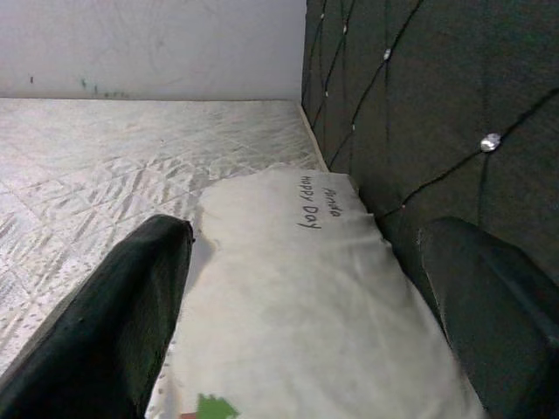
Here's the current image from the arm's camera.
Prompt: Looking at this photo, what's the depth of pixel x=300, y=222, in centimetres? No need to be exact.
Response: about 50 centimetres

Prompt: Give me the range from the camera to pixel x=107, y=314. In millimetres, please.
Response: about 59 millimetres

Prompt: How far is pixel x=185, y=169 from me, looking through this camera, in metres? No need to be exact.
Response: about 0.92 metres

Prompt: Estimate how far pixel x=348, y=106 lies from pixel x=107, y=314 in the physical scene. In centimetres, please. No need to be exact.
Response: about 75 centimetres

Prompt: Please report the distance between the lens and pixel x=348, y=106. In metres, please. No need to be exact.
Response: about 0.75 metres

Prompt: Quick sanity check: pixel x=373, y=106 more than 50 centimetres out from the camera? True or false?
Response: true

